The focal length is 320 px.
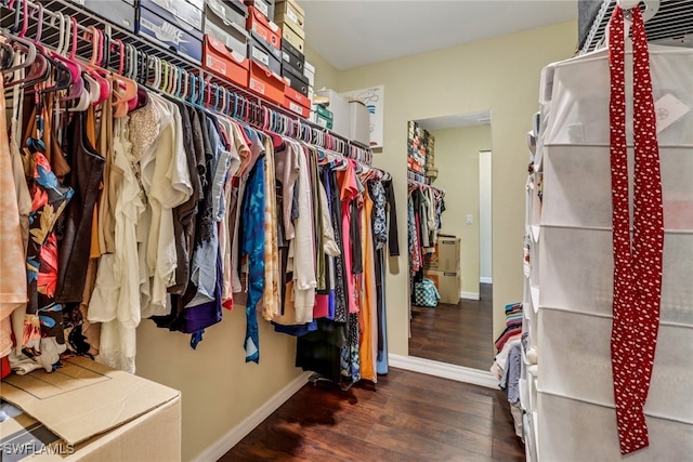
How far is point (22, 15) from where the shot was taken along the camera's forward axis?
2.63ft

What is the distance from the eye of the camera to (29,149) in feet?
2.47

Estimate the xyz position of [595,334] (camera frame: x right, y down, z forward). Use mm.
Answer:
(663, 277, 853)

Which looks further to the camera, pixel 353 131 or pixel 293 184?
pixel 353 131

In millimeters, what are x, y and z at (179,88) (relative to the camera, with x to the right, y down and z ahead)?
(-622, -532, 1189)

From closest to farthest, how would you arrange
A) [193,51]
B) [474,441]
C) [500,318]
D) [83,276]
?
[83,276] < [193,51] < [474,441] < [500,318]

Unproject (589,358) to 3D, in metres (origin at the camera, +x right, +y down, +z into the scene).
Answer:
(0.65, 0.34, 0.86)

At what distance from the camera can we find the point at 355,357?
7.33 feet

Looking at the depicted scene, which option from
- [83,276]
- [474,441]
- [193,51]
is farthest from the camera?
[474,441]

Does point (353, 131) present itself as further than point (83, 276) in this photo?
Yes

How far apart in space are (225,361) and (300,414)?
0.65 meters

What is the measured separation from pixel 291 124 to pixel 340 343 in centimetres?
135

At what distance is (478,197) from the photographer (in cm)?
251

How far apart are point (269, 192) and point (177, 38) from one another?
0.64 m

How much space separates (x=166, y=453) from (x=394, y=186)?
235cm

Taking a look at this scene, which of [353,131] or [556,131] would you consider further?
[353,131]

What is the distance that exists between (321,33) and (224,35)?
1.25m

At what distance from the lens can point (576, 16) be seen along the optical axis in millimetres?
2113

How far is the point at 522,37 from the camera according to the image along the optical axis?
231 centimetres

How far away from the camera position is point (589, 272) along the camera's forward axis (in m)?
0.87

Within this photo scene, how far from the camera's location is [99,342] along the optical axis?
0.92 m

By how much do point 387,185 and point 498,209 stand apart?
87 cm

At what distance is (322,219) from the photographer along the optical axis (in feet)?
5.23
